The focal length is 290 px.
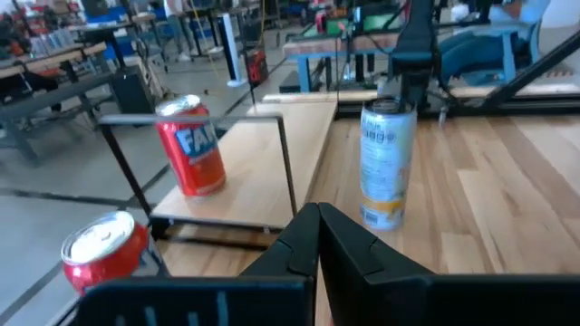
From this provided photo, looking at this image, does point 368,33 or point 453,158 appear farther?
point 368,33

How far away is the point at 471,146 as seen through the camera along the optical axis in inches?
20.07

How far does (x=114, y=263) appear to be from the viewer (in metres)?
0.221

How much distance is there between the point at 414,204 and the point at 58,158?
11.594 feet

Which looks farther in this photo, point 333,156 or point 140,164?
point 140,164

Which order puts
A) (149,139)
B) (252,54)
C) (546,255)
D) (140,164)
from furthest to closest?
(252,54) > (149,139) > (140,164) > (546,255)

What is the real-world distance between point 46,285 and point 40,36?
2766mm

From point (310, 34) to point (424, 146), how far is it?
1580 millimetres

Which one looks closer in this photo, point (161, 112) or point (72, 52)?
point (161, 112)

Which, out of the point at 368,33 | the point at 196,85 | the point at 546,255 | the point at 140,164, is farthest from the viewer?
the point at 196,85

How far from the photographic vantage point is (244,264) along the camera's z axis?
34.8 cm

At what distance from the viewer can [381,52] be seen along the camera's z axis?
159.2 cm

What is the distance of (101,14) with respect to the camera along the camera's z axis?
3722mm

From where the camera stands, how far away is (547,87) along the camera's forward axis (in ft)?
2.170

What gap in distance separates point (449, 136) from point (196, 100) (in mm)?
454

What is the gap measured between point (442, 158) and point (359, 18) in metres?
1.423

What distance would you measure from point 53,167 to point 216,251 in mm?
3167

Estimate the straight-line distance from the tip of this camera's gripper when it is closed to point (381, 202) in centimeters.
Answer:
25.2

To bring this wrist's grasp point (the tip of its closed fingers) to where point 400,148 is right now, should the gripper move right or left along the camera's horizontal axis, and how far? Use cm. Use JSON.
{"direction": "right", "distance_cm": 10.1}

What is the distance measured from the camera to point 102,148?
2.957 m

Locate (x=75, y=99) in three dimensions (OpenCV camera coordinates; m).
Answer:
(-2.777, -0.852, 3.727)

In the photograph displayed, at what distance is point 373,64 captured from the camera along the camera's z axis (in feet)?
9.424

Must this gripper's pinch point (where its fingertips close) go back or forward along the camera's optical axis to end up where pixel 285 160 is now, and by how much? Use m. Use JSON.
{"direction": "forward", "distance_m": 0.167}

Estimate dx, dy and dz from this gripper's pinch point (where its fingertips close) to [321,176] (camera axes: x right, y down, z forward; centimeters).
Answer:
(3.8, -0.1, 37.7)

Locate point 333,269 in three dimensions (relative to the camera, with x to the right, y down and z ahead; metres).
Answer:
(0.011, 0.029, 0.081)

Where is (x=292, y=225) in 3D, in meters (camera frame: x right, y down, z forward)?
(0.000, 0.017, 0.084)

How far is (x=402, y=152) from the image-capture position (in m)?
0.306
